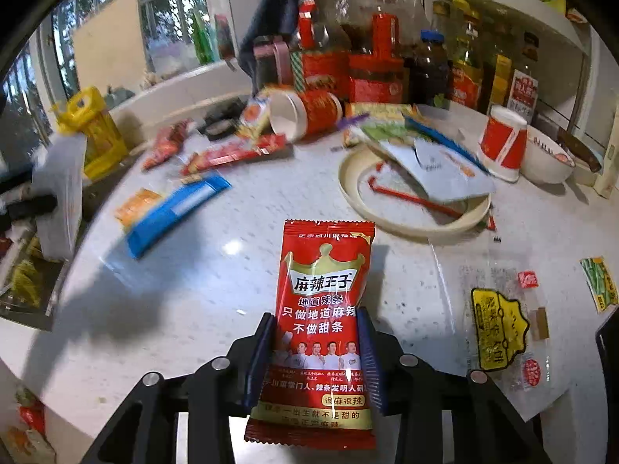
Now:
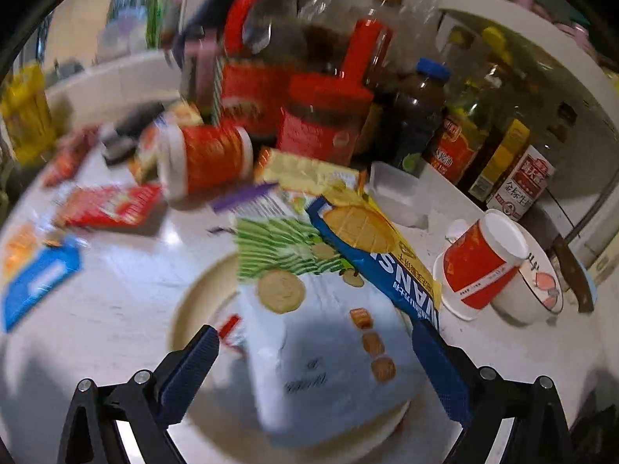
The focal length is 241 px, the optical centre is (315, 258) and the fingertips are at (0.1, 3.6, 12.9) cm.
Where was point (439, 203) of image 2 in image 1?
[467, 124]
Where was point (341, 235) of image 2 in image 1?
[422, 124]
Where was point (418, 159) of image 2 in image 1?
[443, 98]
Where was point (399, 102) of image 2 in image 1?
[418, 62]
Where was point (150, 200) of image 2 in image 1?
[277, 141]
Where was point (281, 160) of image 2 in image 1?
[361, 106]
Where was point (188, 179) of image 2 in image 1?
[308, 122]
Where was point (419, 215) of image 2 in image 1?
[457, 131]
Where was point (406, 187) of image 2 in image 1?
[442, 117]
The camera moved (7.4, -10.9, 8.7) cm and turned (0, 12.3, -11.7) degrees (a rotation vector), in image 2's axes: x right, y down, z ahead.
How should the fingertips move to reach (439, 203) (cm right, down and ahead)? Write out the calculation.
Match in image 1: (467, 124)
Lens distortion: too large to triangulate
Estimated depth ~ 27.1 cm
Right of the camera ~ 15.7 cm
Down from the camera ~ -7.0 cm
Offset = (right, down, depth) - fingertips = (15.7, -7.0, 27.1) - (0.1, 3.6, 12.9) = (15.6, -10.6, 14.2) cm
Between the fingers? no
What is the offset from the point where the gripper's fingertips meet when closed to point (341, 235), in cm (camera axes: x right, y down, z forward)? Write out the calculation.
Match in image 1: (422, 124)
Lens distortion: too large to triangulate
Estimated depth ~ 14.2 cm
Right of the camera = (x - centre x) * depth / focal length = (341 - 315) * 14.2 / 241 = 1.5 cm
Down from the camera = (y - centre y) * depth / focal length = (235 - 258) * 14.2 / 241 = -1.4 cm
Offset = (right, down, depth) - fingertips = (1.5, -1.4, 14.2) - (0.1, 3.6, 12.9) = (1.4, -5.0, 1.3) cm
Between the fingers? no
